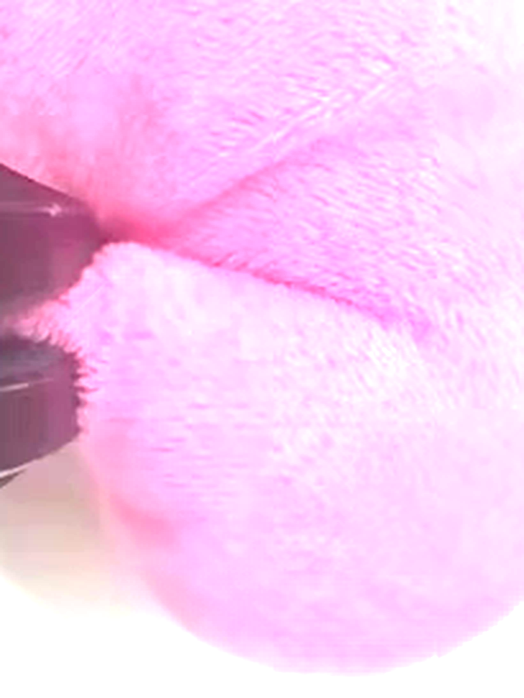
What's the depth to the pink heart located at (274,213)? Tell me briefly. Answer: Maybe 9 cm.
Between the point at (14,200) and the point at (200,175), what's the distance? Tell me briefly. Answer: Around 2 cm.
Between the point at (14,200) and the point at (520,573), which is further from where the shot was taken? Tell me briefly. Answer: The point at (520,573) is the farther one.
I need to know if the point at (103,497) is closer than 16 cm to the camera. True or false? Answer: true
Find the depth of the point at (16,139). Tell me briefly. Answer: The camera is 9 cm from the point at (16,139).
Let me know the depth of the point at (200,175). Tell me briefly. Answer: About 9 cm.
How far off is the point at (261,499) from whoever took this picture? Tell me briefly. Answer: About 9 cm.
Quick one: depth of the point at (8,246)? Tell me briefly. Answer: 7 cm from the camera.
